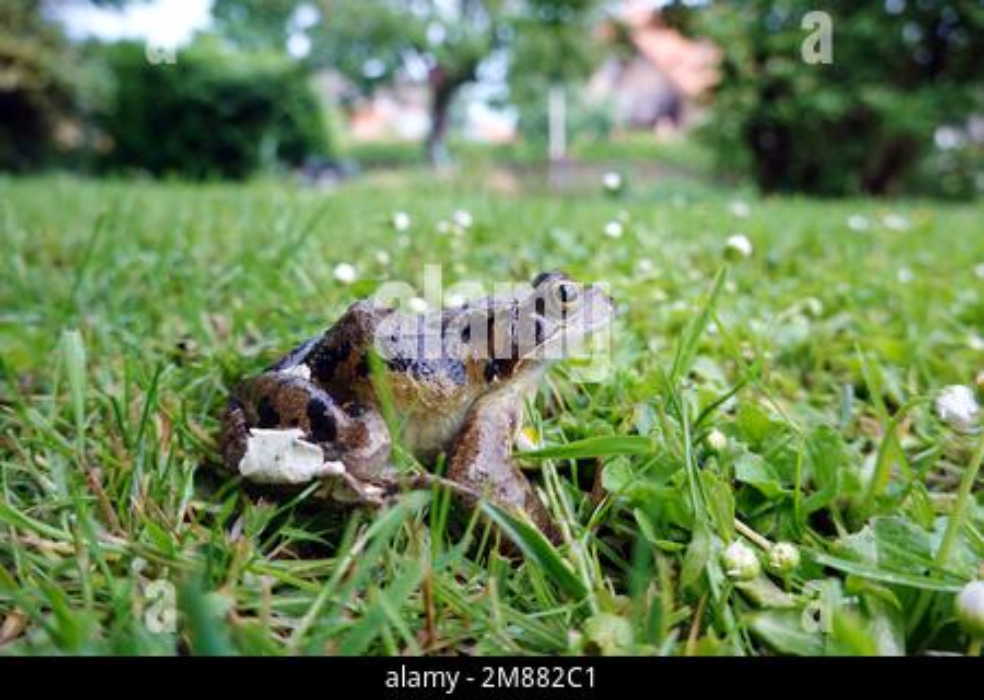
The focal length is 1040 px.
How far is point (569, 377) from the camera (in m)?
0.223
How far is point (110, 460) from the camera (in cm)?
19.3
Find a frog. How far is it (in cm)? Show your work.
Location: (418, 390)
Endpoints: (221, 451), (611, 320)
Span in the image = √((611 - 221)² + (451 - 320)²) = 411 px
True span ≈ 7.5 cm
Distance from the camera = focal length × true span / span in the image = 1040 × 7.5 / 411 = 19.0 cm
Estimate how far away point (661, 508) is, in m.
0.176
